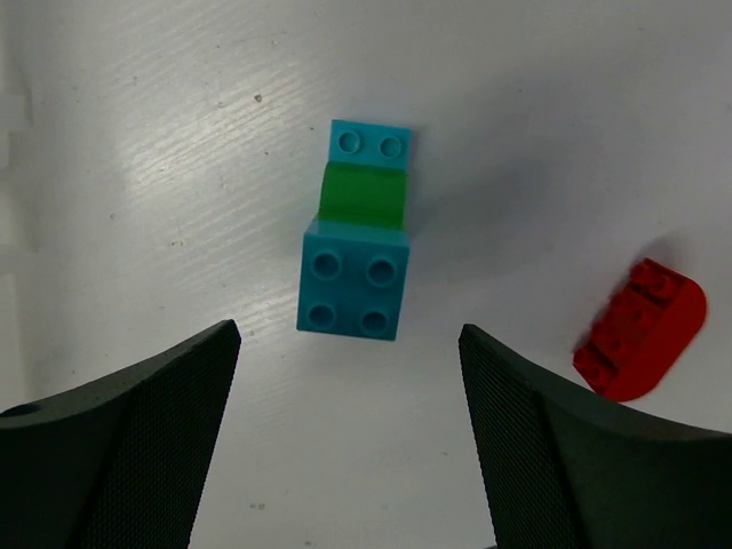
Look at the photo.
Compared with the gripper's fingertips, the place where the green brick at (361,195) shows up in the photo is higher.
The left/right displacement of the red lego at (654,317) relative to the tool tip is 5 inches right.
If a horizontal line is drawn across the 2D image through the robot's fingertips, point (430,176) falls above it.
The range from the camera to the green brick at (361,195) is 7 inches.
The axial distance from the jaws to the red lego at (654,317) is 1 inch.
